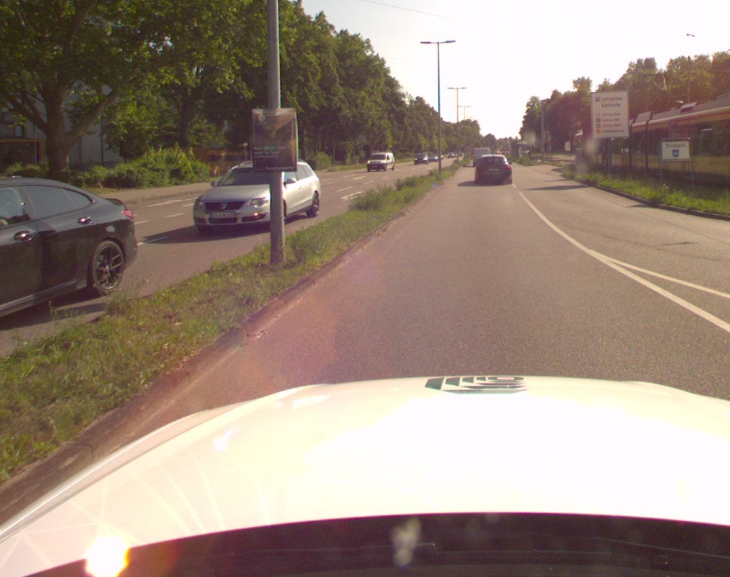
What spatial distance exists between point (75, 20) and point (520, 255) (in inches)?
1373

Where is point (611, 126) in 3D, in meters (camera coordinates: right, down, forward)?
(12.50, -7.86, 28.20)

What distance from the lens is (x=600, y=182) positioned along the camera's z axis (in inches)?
981

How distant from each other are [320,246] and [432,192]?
1545cm

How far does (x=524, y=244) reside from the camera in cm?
973

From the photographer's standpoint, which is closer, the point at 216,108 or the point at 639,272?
the point at 639,272

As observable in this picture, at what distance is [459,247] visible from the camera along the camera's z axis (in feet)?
32.5

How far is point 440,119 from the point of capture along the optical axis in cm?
3781

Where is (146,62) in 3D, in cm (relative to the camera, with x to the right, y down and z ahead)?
(-1189, -1223, 3353)

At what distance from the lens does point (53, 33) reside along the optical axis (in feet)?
109

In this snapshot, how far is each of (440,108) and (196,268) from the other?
31501 mm

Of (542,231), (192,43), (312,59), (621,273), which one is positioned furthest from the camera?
(312,59)

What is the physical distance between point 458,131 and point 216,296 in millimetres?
61695

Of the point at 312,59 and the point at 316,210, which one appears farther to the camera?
the point at 312,59

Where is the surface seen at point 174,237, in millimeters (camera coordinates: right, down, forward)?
(-3753, -1098, 13083)

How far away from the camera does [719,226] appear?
11.1 meters

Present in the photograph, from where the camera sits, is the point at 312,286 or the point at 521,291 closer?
the point at 521,291

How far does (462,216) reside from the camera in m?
14.5

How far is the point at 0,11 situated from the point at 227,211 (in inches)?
686

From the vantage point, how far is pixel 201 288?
23.1ft

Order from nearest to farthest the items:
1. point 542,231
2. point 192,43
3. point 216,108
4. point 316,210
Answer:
1. point 542,231
2. point 316,210
3. point 192,43
4. point 216,108

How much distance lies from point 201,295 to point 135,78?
30013mm

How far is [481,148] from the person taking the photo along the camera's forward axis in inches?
2405
